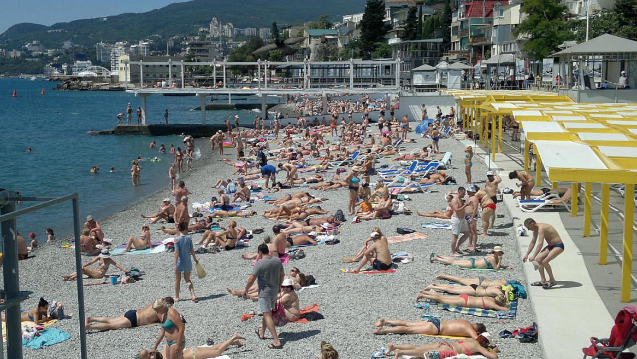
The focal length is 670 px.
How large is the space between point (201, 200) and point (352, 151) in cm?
899

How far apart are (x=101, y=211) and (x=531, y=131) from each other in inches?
630

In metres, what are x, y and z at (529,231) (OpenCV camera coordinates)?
(3.69, 0.91, 12.11)

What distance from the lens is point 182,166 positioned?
3004 centimetres

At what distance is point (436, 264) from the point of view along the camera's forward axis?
1129 centimetres

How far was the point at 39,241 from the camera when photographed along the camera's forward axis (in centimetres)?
1705

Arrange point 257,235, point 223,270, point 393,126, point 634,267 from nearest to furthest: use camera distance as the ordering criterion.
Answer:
1. point 634,267
2. point 223,270
3. point 257,235
4. point 393,126

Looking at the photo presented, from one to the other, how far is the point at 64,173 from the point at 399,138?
1624 cm

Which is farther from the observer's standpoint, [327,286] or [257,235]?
[257,235]

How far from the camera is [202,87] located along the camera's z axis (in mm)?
44950

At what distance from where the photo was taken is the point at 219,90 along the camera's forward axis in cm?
4330

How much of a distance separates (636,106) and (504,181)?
141 inches

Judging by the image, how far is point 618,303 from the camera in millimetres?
8320

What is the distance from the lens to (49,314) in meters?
10.0

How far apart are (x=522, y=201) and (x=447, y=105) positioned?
2347 centimetres

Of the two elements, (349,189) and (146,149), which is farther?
(146,149)

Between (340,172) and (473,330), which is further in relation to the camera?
(340,172)

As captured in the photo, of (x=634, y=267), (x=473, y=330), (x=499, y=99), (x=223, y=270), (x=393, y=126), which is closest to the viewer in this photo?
(x=473, y=330)

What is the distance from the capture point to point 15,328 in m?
2.84

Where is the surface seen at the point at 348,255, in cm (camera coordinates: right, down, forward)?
(55, 141, 1246)

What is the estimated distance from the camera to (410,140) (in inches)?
1203

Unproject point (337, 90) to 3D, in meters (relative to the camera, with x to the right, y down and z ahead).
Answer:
(1.22, -5.74, 43.20)

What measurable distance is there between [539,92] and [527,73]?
2146 cm
